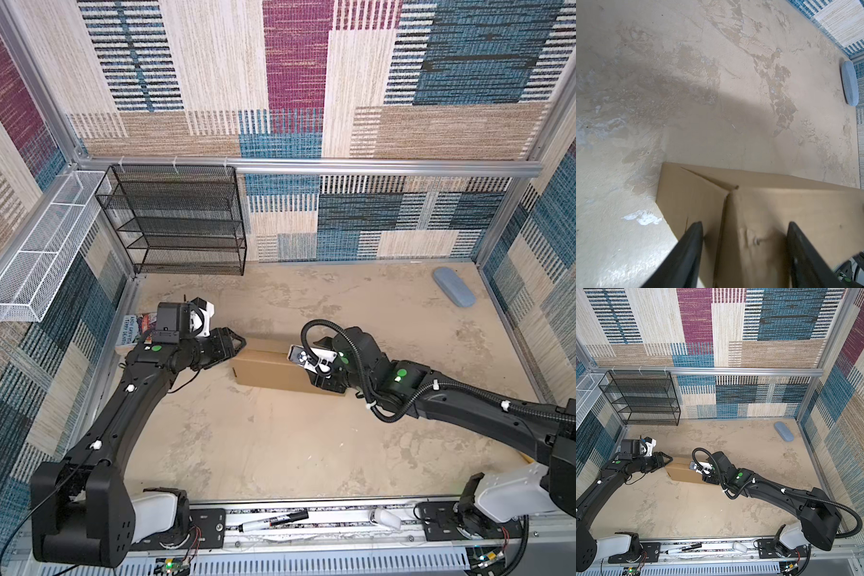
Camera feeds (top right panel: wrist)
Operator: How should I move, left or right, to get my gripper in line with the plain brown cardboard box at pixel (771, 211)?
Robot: Right
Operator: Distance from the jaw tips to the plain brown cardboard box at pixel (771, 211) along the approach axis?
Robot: 0.6 centimetres
